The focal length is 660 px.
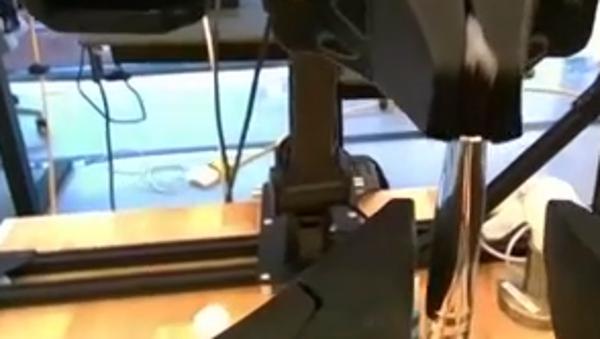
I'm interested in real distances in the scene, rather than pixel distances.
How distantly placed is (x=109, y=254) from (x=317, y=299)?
805 millimetres

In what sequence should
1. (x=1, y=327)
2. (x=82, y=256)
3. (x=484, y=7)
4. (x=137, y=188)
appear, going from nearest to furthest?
(x=484, y=7) < (x=1, y=327) < (x=82, y=256) < (x=137, y=188)

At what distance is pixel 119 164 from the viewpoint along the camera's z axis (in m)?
2.826

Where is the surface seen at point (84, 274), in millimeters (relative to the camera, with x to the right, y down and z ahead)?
(-240, 118, 820)

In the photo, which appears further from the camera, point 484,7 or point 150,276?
point 150,276

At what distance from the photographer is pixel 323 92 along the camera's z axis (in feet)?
2.082

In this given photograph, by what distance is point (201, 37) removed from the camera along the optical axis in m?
1.143

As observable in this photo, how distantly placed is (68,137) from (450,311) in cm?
306.1

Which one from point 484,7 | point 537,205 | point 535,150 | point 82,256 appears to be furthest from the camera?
point 82,256

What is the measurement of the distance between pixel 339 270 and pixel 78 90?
11.298 feet

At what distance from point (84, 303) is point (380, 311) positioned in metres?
0.772

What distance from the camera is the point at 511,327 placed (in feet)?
2.283

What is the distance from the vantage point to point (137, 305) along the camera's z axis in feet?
2.563

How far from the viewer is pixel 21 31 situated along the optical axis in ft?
7.571

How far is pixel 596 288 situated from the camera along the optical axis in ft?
0.256

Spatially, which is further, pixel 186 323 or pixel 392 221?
pixel 186 323

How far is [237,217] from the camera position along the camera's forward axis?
0.896 m

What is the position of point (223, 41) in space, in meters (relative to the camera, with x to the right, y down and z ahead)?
(-0.125, -0.216, 1.135)

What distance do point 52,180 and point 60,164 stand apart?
21.2 cm

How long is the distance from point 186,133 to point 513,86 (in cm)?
297.5

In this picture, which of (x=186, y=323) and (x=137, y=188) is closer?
(x=186, y=323)

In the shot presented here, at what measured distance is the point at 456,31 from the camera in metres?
0.082

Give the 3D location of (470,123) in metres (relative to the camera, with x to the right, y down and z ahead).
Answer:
(0.022, -0.006, 0.081)
